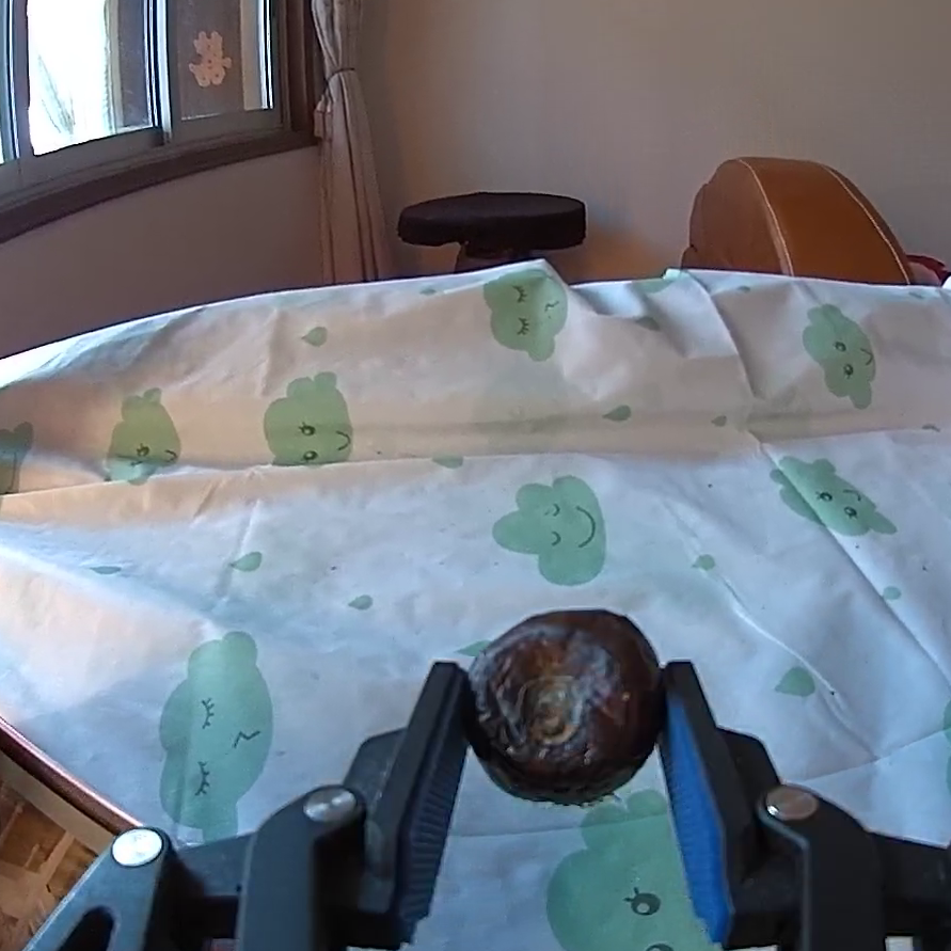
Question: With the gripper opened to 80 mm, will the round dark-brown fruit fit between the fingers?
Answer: yes

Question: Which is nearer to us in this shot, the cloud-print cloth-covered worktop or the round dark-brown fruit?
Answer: The nearer one is the round dark-brown fruit.

